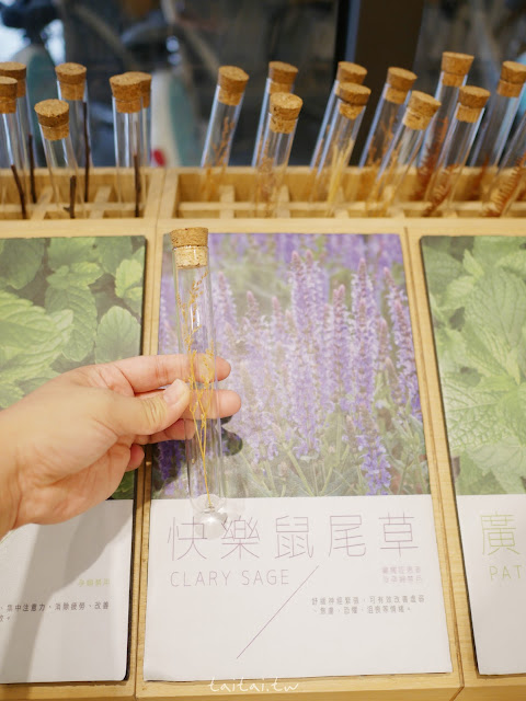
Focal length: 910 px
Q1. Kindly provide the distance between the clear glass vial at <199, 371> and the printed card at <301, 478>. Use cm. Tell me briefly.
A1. 8.2 centimeters or so.

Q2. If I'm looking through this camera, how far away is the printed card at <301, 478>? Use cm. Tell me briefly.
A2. 50.5 centimeters, roughly.

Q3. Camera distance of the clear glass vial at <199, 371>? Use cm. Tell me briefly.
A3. Looks like 50.2 centimeters.

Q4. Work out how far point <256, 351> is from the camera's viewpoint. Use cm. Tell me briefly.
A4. Somewhere near 53.2 centimeters.

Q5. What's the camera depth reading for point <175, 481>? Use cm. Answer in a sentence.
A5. It's 50.5 centimeters away.

